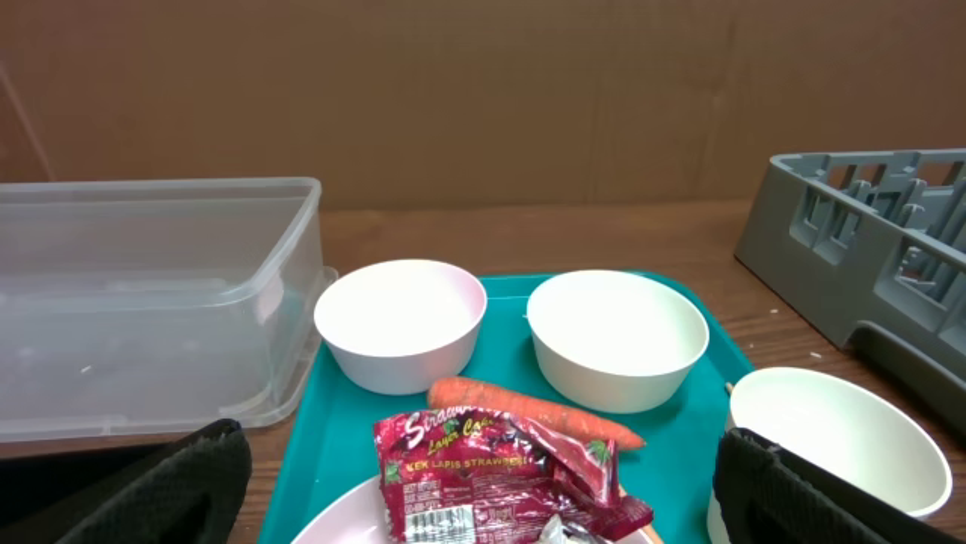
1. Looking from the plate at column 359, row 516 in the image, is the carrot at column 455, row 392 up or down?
up
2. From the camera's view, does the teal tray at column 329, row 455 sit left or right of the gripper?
left
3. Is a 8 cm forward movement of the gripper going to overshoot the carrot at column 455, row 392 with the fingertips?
no
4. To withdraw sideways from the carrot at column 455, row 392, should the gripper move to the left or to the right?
right
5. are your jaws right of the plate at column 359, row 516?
yes
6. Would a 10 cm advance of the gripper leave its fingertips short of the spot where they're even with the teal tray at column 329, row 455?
yes
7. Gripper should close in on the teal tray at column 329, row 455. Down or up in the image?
down
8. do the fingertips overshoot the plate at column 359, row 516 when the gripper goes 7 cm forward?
no
